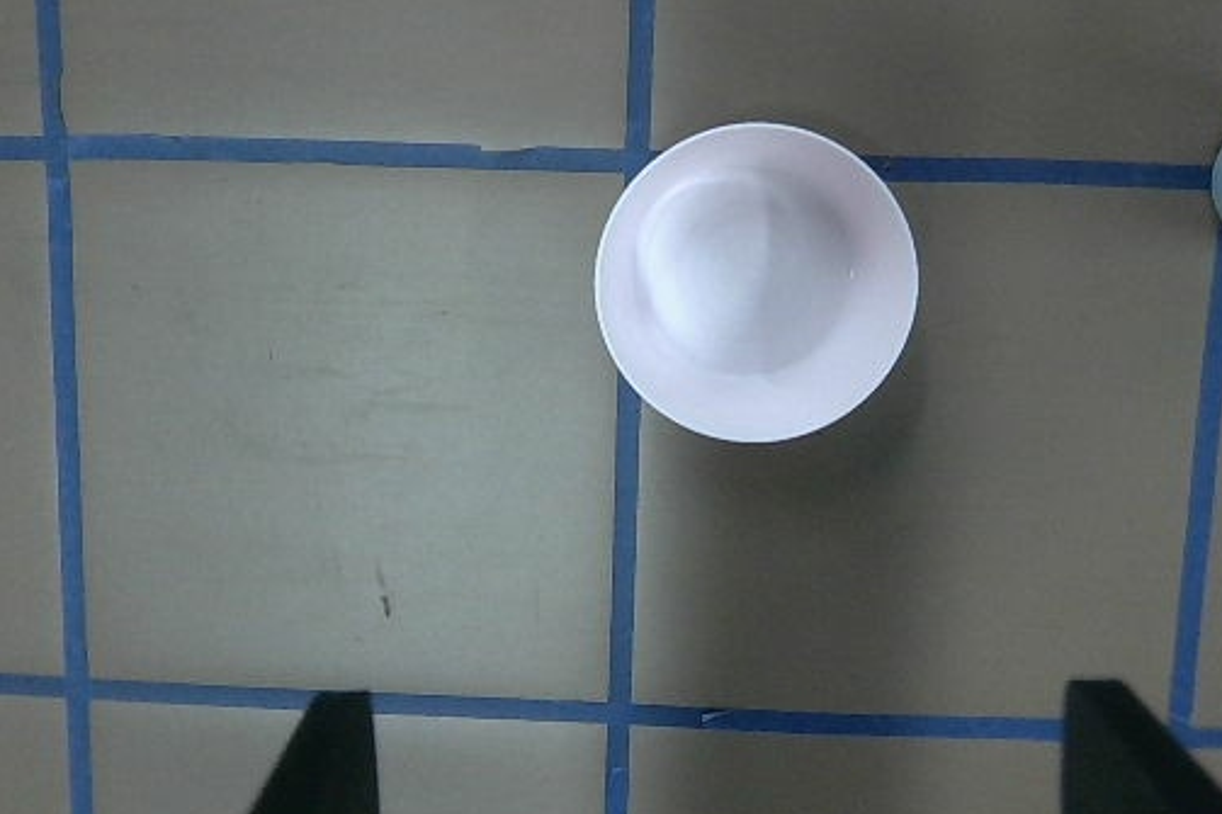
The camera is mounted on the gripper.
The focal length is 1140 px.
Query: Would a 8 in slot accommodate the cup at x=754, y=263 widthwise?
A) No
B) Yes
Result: B
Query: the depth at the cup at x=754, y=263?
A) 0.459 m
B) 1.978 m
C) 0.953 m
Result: A
